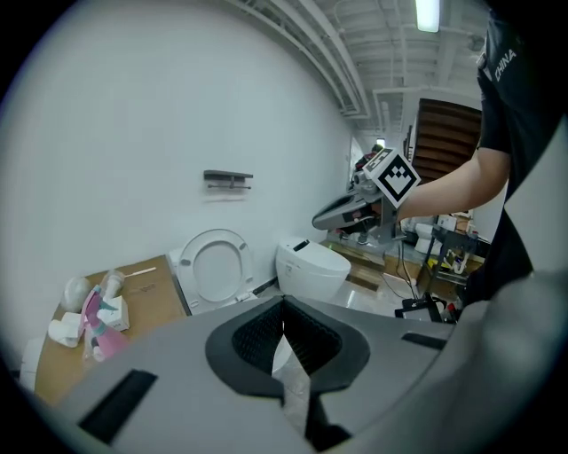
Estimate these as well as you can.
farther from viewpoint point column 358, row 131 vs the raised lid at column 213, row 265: point column 358, row 131
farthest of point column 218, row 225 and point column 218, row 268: point column 218, row 225
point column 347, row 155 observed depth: 258 centimetres
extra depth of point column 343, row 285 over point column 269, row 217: 28 centimetres
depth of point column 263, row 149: 96 centimetres
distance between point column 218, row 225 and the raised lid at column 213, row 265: 33 centimetres
